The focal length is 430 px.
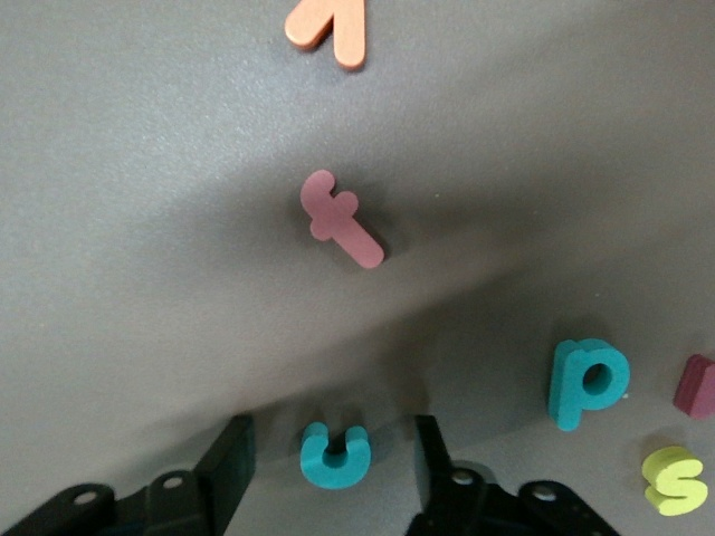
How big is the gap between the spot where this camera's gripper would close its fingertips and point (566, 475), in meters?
0.091

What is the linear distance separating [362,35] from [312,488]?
151 millimetres

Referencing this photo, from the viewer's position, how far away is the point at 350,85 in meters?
0.127

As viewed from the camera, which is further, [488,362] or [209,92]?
[488,362]

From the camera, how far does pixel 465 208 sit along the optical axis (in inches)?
5.42

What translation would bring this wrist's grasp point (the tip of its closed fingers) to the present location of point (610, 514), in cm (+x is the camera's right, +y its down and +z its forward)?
(10.9, 3.3, 0.6)

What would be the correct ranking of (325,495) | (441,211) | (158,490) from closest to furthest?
(158,490)
(441,211)
(325,495)

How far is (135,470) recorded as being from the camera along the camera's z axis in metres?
0.151

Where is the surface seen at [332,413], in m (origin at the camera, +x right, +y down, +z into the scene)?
(-0.010, 0.049, 0.151)

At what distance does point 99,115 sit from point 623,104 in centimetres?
15.8

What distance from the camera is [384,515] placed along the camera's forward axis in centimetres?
16.3

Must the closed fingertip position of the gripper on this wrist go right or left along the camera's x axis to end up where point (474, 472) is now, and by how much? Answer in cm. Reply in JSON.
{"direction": "right", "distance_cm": 4.1}

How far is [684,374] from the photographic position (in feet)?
0.515

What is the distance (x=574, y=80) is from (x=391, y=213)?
6.9 centimetres

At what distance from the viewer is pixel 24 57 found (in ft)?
0.391

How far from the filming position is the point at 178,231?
13.3 cm

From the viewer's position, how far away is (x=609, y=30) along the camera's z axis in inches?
5.06

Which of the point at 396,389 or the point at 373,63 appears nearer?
the point at 373,63

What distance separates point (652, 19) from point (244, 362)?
0.166 m

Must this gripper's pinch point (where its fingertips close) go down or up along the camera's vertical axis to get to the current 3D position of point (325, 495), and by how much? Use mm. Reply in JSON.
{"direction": "down", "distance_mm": 20}

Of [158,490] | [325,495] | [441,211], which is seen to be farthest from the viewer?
[325,495]

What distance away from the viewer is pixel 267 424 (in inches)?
5.92

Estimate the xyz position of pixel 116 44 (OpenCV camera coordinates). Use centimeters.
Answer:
(-6.8, -6.4, 12.0)

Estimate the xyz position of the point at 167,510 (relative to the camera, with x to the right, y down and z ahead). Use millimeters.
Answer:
(-44, 54, 97)

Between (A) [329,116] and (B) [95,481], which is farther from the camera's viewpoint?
(B) [95,481]

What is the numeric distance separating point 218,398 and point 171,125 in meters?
0.088
